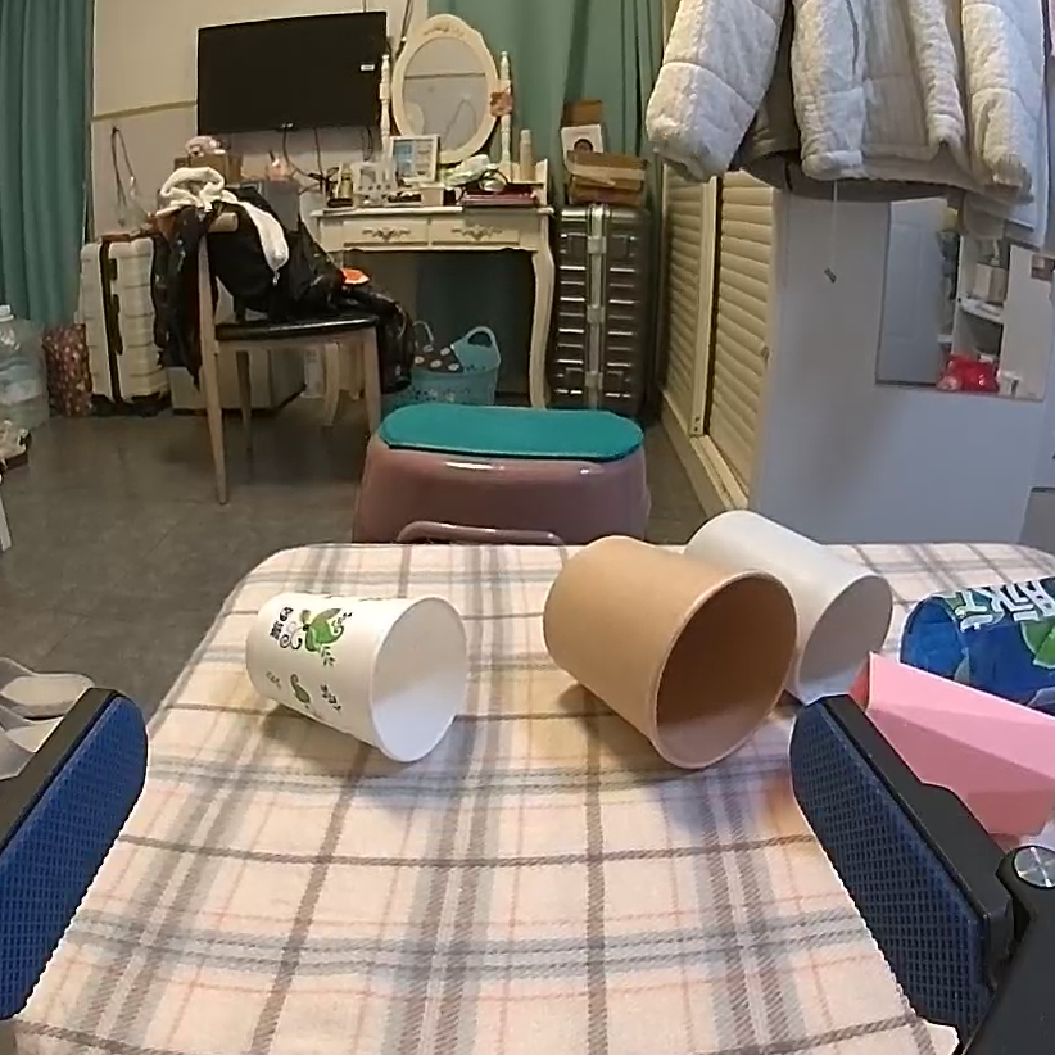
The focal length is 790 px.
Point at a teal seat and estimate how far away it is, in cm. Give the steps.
Pixel: (428, 426)
Endpoints: (382, 426), (642, 439)
Size in pixels = sqrt((642 - 382)^2 + (439 - 426)^2) = 260 px
Physical size: about 30.7 cm
Depth = focal length * physical size / size in pixels = 790 * 30.7 / 260 = 93.3 cm
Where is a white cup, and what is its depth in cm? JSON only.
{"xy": [377, 670], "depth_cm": 30.0}
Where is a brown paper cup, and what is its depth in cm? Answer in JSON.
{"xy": [648, 664], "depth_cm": 28.5}
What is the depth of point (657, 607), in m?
0.297
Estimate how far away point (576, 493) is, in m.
0.833
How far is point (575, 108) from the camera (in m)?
2.496
